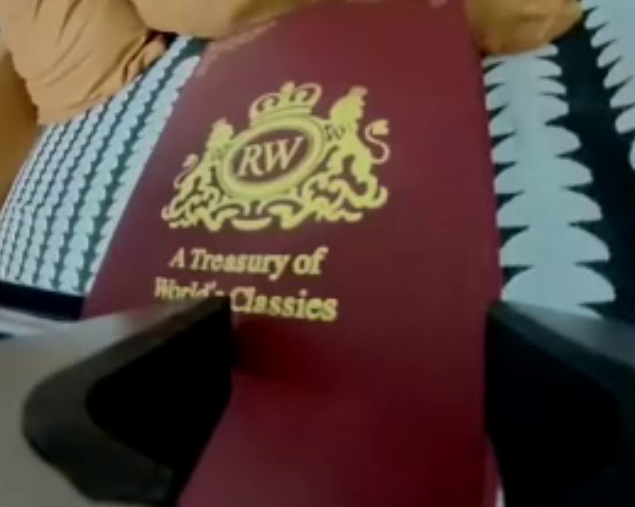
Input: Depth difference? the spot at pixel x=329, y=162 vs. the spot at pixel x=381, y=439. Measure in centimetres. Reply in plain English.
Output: The distance from the camera to the spot at pixel x=329, y=162 exceeds that to the spot at pixel x=381, y=439 by 2.4 centimetres.
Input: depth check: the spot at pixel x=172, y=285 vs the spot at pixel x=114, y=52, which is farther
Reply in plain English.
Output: From the camera's viewpoint, the farther of the spot at pixel x=172, y=285 and the spot at pixel x=114, y=52 is the spot at pixel x=114, y=52.
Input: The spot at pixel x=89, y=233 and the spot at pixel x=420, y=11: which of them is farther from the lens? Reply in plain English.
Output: Between the spot at pixel x=89, y=233 and the spot at pixel x=420, y=11, the one lying at greater depth is the spot at pixel x=89, y=233.
